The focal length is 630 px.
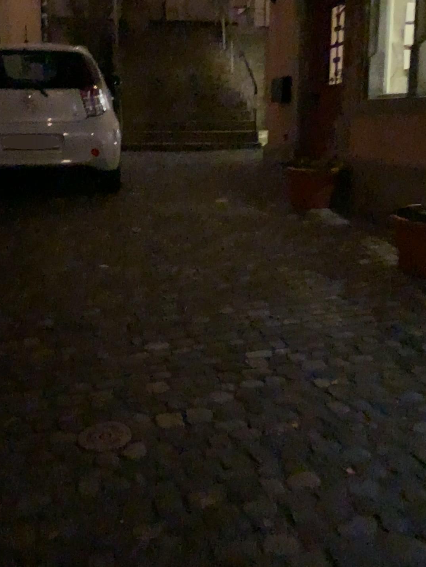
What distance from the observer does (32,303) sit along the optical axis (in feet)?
11.4

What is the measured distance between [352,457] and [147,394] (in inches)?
33.3

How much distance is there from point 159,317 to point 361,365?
41.9 inches

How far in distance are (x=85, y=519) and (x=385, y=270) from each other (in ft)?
8.68

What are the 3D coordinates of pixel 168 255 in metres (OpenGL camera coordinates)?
(-0.30, 0.19, -4.22)

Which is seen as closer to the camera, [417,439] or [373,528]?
[373,528]

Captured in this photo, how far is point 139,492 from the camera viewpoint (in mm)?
1994

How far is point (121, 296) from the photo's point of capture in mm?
3545

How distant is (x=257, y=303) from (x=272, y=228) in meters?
1.47

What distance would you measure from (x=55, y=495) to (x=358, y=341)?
158cm

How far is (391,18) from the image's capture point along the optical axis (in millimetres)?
4824

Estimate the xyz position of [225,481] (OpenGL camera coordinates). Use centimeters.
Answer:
(4, -62, -204)

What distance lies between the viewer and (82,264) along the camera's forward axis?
4.09 meters

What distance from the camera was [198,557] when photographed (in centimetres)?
174

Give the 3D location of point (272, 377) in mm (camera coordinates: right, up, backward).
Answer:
(249, -391, -2673)

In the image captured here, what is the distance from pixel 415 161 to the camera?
4645mm

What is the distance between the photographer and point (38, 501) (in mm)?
1955

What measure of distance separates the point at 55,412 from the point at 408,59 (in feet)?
12.2

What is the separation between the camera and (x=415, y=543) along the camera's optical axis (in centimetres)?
177
